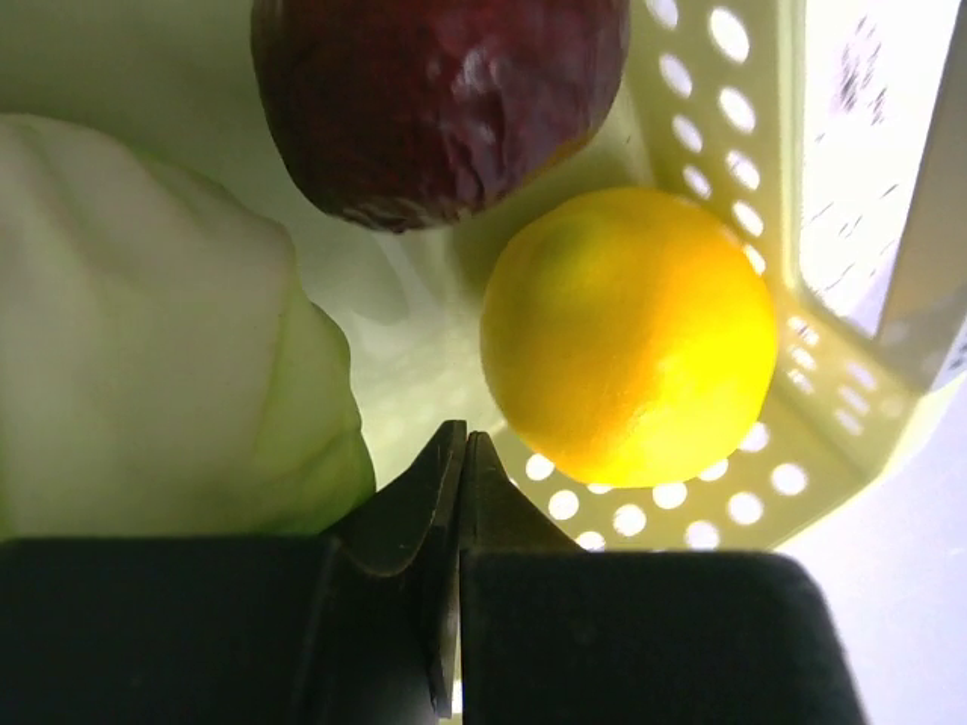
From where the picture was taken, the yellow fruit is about 12 cm away.
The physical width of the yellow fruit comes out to 6 cm.
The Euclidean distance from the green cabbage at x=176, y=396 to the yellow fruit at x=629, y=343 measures 8 cm.
